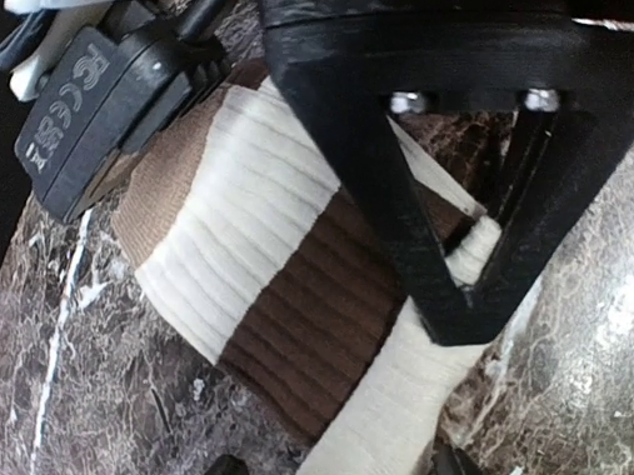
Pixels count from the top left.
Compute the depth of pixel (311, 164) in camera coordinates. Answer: Around 12.8cm
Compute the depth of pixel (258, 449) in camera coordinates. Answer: Around 12.7cm
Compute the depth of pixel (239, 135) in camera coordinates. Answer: Around 13.4cm
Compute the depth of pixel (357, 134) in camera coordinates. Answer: Around 6.5cm
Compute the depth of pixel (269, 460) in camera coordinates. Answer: Around 12.5cm
